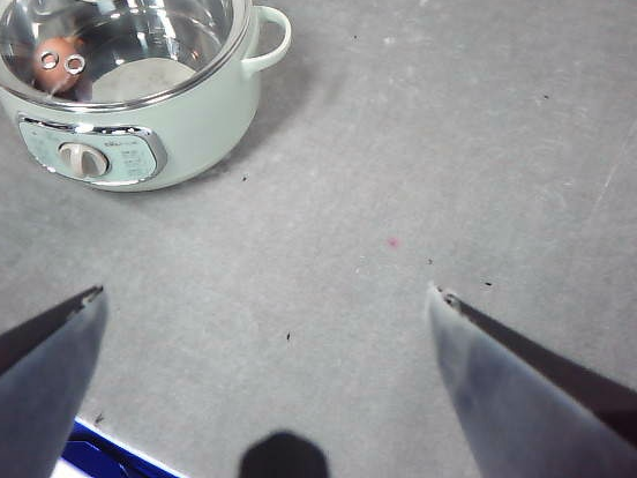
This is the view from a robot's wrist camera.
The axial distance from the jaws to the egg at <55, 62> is 39.4 cm.
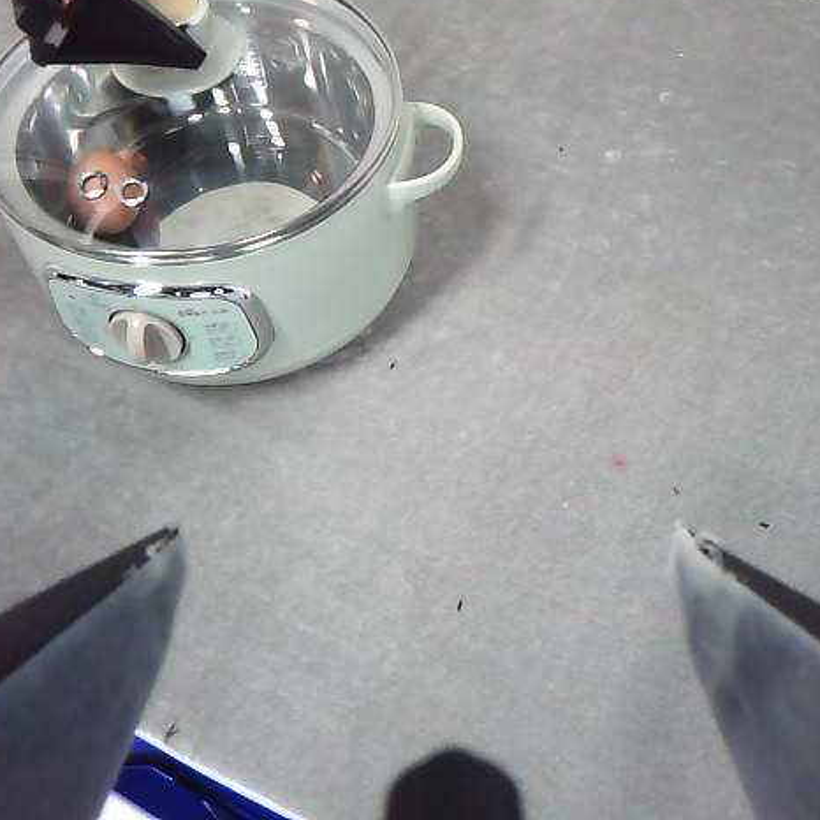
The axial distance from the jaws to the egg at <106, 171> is 39.7 cm.
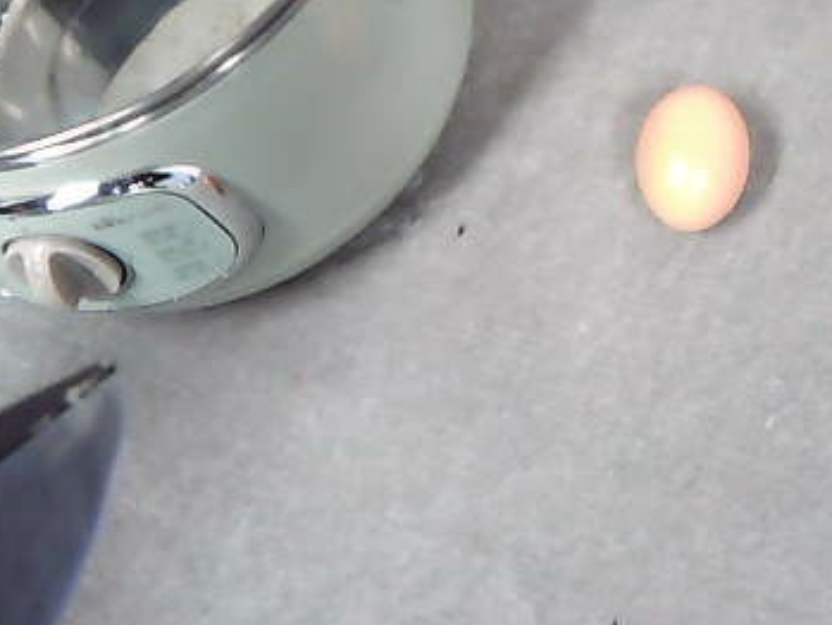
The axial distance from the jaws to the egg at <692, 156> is 25.5 cm.
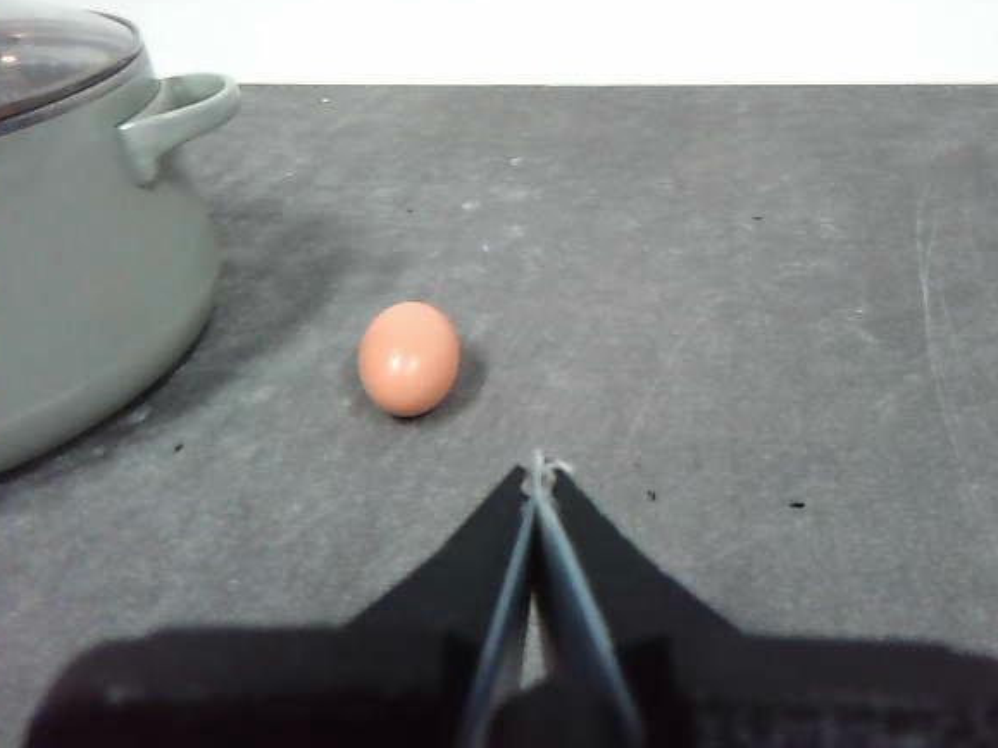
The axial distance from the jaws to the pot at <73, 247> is 16.4 cm.
